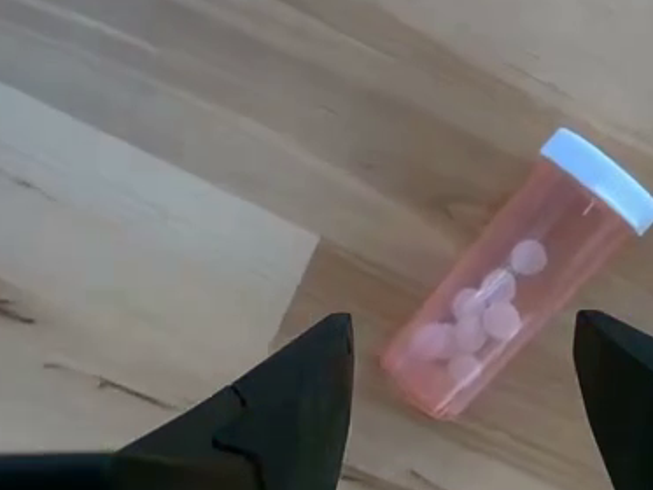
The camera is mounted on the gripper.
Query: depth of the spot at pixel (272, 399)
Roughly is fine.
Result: 7 cm
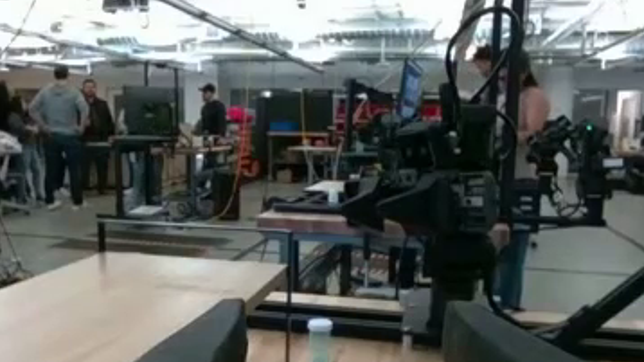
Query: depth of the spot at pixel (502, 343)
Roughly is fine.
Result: 9 cm
